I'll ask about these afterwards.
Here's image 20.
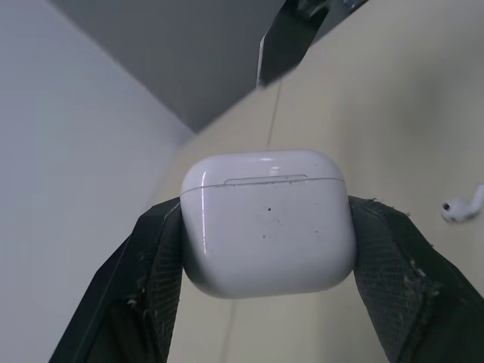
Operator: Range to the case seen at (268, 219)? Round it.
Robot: Roughly 3 inches.
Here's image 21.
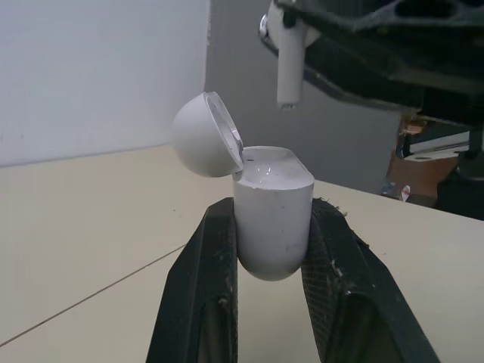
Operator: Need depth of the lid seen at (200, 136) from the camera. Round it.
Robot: Roughly 3 inches.
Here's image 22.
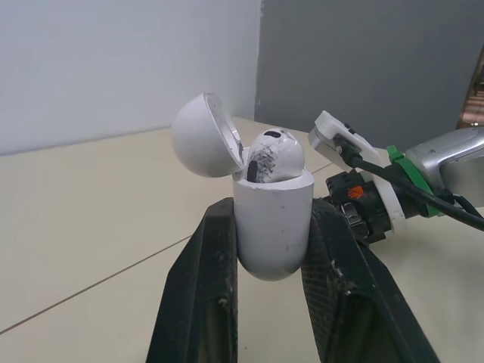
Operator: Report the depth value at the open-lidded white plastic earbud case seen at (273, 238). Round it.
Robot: Roughly 3 inches.
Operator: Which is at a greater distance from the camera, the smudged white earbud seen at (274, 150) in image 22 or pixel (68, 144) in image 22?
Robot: Pixel (68, 144) in image 22.
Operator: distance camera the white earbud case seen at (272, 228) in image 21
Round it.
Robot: Roughly 3 inches.
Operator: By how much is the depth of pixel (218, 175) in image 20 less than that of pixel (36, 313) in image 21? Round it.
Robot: 5 inches.
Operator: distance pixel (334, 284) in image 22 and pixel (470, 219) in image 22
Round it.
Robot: Roughly 7 inches.
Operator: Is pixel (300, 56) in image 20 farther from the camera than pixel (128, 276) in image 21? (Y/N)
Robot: N.
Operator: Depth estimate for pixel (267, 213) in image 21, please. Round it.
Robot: Roughly 3 inches.
